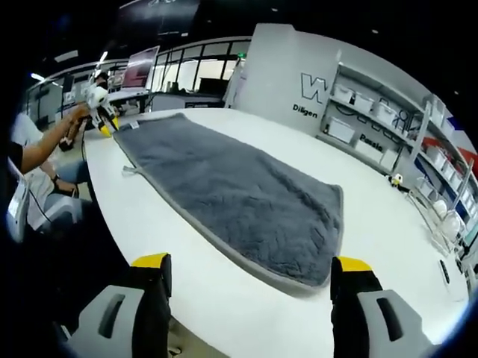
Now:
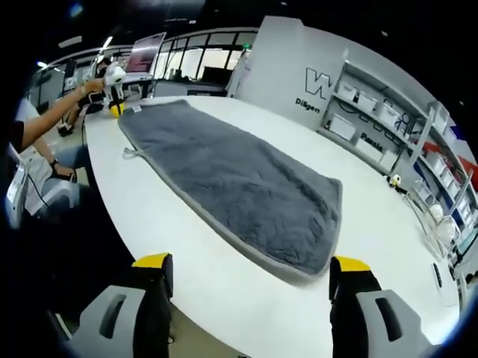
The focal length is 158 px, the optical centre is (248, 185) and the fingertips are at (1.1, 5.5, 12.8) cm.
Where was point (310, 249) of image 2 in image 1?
[312, 260]
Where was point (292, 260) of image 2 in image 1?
[295, 273]
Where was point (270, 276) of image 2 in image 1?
[273, 289]
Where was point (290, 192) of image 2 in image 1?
[290, 202]
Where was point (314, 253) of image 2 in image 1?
[316, 264]
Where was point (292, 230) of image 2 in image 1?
[294, 242]
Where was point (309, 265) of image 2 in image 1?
[312, 277]
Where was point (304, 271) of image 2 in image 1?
[306, 283]
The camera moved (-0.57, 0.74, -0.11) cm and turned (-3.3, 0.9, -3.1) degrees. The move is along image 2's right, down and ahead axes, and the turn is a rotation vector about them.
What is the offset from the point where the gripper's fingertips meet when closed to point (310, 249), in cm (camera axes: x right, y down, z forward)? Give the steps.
Match in image 1: (312, 260)
Lens distortion: too large to triangulate
Depth ≈ 18.5 cm
Right of the camera ≈ 8.2 cm
Down from the camera ≈ 8.4 cm
From the fingertips = (right, down, depth) − fingertips = (8.2, 8.4, 18.5) − (1.1, 5.5, 12.8) = (7.1, 2.9, 5.7) cm
Is that point where the fingertips would close? no
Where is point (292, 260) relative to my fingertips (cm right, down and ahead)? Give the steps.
Match in image 1: (295, 273)
Lens distortion: too large to triangulate
Depth ≈ 16.5 cm
Right of the camera ≈ 5.2 cm
Down from the camera ≈ 8.8 cm
From the fingertips = (right, down, depth) − fingertips = (5.2, 8.8, 16.5) − (1.1, 5.5, 12.8) = (4.1, 3.3, 3.7) cm
Is that point where the fingertips would close? no
